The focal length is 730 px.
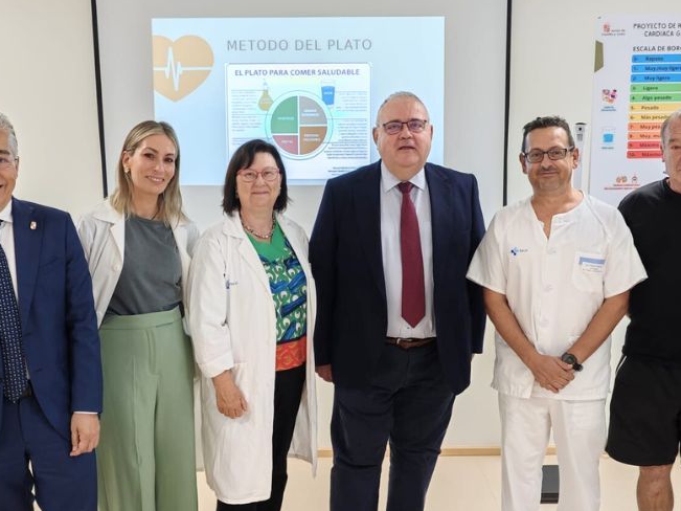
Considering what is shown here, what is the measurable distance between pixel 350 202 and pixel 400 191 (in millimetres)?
176

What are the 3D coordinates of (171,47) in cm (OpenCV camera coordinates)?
(-87, -106, 377)

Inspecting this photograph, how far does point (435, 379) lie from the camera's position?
2595mm

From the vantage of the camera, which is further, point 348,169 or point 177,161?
point 348,169

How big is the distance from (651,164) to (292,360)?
2.49 meters

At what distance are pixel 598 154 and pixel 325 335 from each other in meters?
2.11

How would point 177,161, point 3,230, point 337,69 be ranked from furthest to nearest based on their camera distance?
point 337,69, point 177,161, point 3,230

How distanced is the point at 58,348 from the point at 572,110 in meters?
2.95

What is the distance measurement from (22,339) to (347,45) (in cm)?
241

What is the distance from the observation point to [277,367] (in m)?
2.45

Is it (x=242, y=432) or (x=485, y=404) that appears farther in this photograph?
(x=485, y=404)

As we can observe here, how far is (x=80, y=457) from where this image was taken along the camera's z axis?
6.91 ft

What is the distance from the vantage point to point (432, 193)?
101 inches

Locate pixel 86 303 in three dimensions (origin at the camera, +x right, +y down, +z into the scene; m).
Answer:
(-0.73, 0.14, 2.10)

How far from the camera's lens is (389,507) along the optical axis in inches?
110

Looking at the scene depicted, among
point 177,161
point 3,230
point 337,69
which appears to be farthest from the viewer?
point 337,69

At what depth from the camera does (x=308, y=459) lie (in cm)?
264

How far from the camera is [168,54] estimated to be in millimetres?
3778

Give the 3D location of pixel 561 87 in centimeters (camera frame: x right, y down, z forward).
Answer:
(116, -88, 391)

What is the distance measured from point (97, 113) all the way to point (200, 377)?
194 cm

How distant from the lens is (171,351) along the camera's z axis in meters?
2.38

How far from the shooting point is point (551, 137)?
2.42 meters

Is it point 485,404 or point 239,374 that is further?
point 485,404
